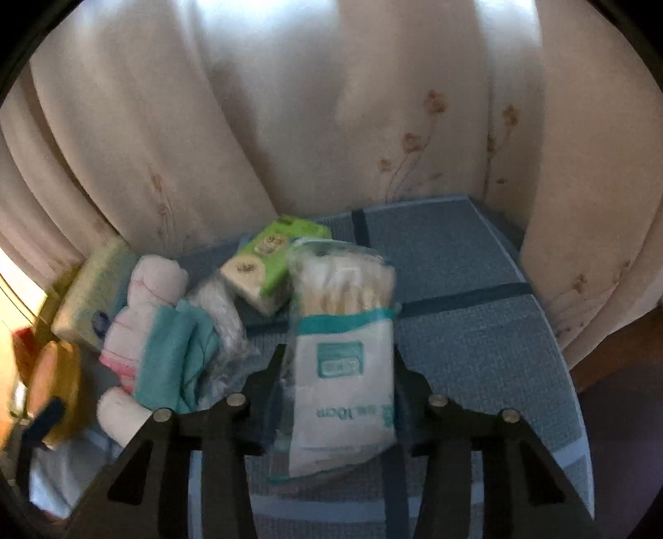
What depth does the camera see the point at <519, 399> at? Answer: 3.7 inches.
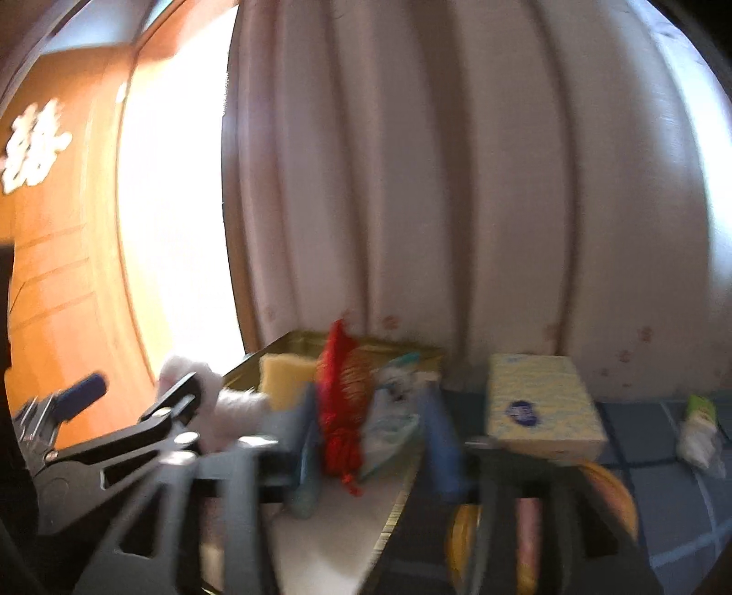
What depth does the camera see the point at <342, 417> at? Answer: 7.6 inches.
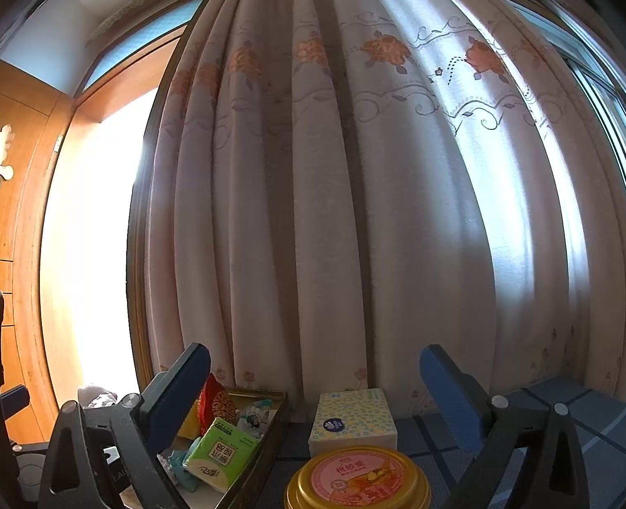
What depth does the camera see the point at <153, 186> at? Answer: 13.8 inches.
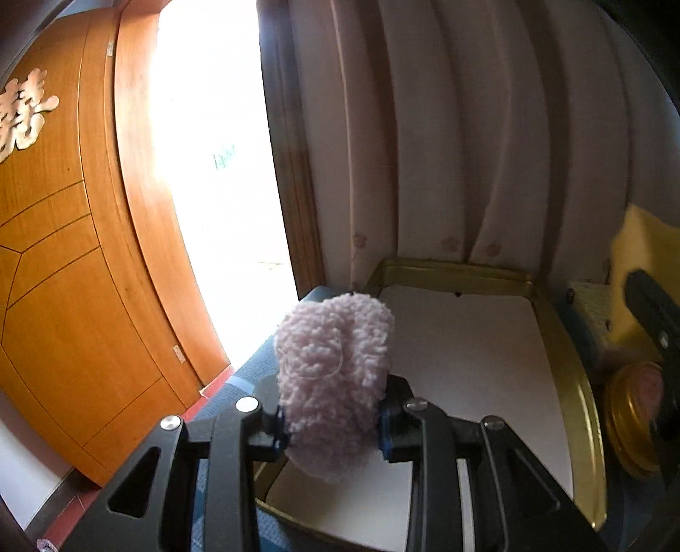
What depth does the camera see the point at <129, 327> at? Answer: 29.8 inches.
